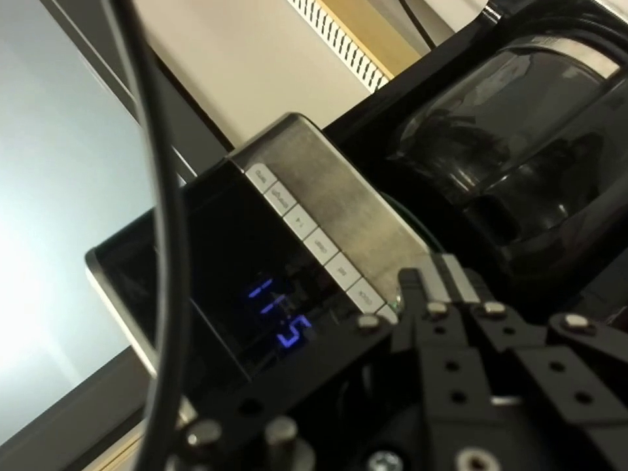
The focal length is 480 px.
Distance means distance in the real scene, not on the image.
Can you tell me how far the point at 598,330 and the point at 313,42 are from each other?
0.589 meters

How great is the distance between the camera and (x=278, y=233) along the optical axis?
23.3cm

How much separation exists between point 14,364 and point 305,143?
61.9cm

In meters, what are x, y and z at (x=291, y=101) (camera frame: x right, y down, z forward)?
(-0.028, -0.170, 0.615)

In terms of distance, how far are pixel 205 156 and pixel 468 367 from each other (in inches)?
22.06

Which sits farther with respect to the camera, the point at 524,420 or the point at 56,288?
the point at 56,288

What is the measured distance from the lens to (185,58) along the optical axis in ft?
2.104

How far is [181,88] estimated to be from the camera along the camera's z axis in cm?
64.0

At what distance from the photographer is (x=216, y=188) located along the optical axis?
0.820ft

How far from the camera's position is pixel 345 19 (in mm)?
564

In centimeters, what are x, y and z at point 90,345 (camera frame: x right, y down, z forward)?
(-29.7, 14.7, 66.6)

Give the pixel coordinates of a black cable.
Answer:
(168, 261)

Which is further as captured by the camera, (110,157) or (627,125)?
(110,157)

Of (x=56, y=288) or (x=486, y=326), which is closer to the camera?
(x=486, y=326)

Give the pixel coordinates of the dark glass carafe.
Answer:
[493, 118]

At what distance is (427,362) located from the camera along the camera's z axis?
0.320 ft

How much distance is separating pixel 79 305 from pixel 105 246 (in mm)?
501

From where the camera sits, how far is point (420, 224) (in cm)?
26.1

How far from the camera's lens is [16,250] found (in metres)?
0.719
